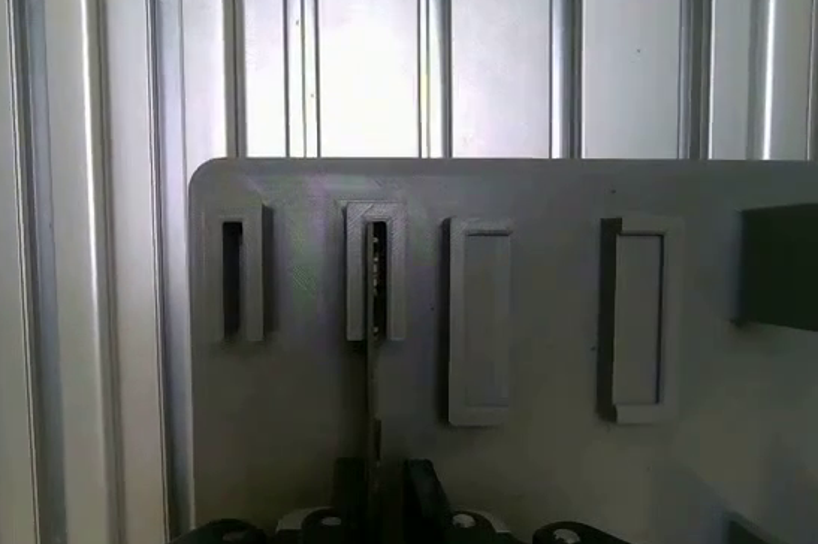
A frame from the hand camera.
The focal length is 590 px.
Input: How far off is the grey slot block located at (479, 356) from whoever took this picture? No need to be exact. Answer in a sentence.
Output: The z-distance from the camera to the grey slot block located at (479, 356) is 0.16 metres.
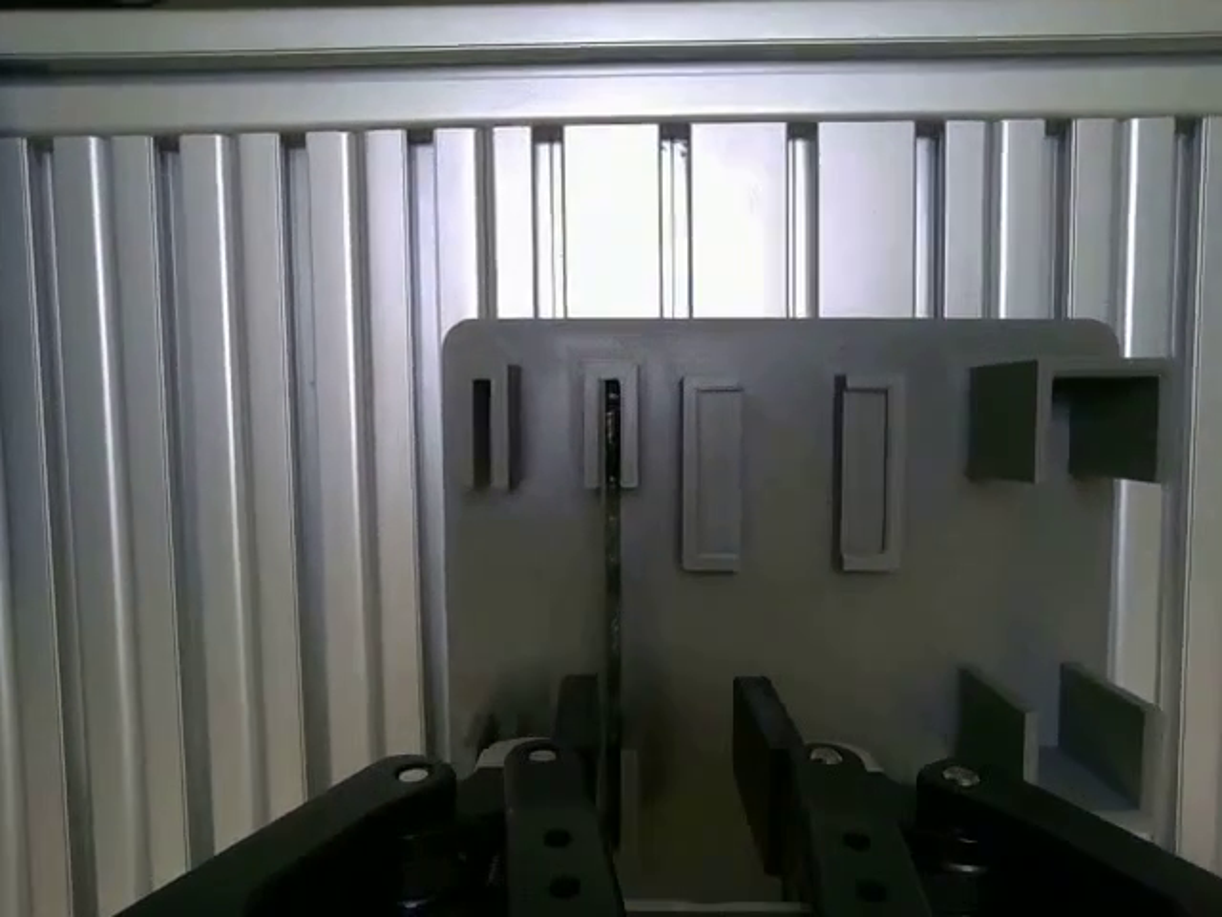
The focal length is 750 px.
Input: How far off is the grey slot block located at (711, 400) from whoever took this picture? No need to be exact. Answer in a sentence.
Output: The z-distance from the camera to the grey slot block located at (711, 400) is 0.22 metres.
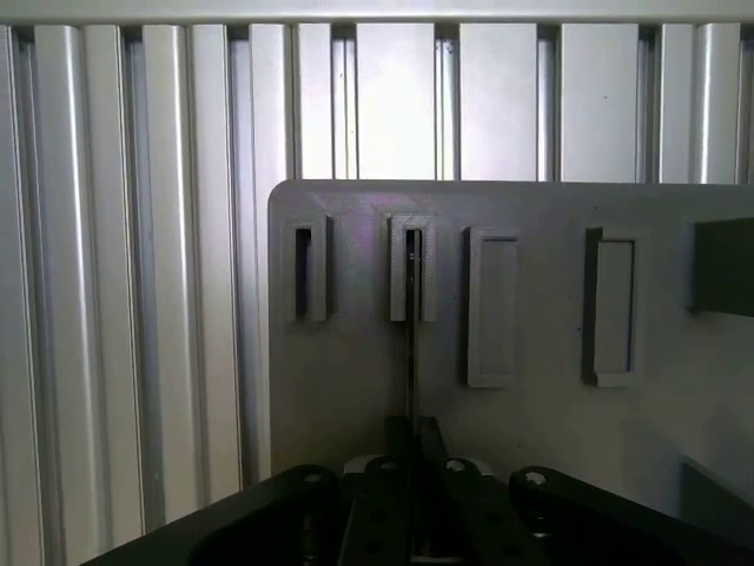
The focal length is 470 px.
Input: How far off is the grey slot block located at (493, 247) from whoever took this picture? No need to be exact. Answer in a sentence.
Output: The z-distance from the camera to the grey slot block located at (493, 247) is 0.17 metres.
